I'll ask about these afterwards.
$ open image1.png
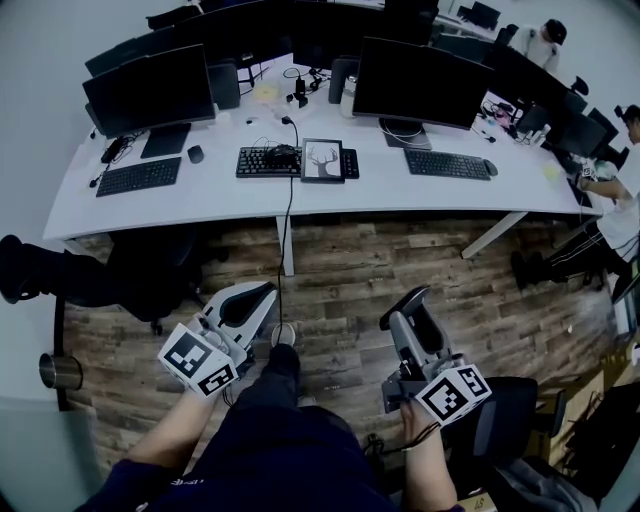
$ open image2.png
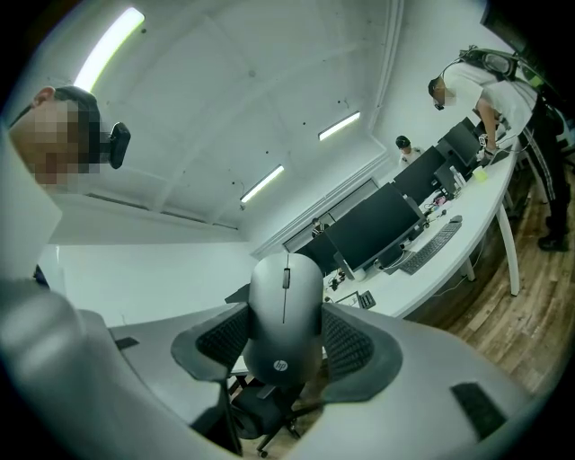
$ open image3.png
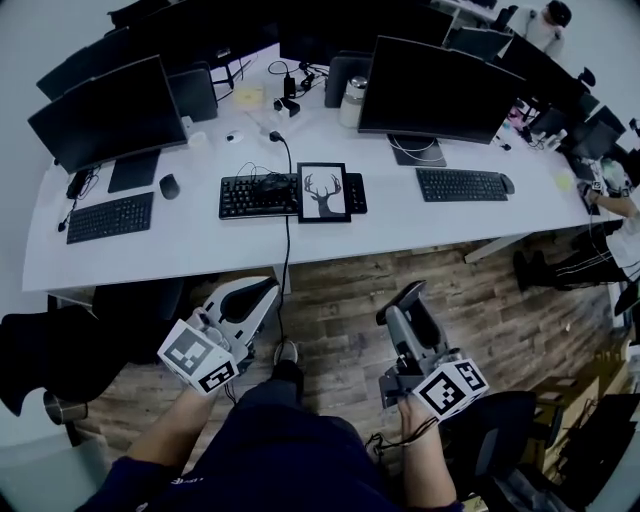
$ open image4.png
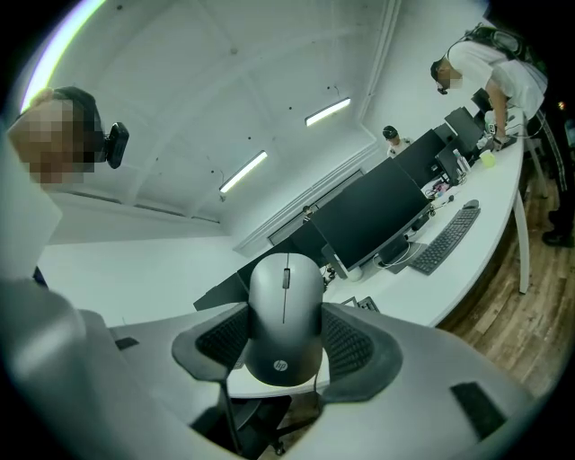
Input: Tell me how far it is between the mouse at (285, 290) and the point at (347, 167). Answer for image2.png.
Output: 14.4 ft
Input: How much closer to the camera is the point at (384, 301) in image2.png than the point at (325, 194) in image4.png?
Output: 11.0 ft
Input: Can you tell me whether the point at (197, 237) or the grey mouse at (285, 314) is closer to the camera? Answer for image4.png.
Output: the grey mouse at (285, 314)
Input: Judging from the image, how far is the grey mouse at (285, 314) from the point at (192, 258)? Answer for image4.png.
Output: 9.5 ft
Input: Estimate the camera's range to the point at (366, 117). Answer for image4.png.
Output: 9.4 ft
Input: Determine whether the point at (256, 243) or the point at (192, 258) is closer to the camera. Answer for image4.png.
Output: the point at (192, 258)
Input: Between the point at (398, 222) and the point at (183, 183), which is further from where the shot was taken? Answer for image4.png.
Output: the point at (183, 183)
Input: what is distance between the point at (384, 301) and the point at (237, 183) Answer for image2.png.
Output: 11.5 ft
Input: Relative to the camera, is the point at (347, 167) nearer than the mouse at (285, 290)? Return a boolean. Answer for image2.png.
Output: false
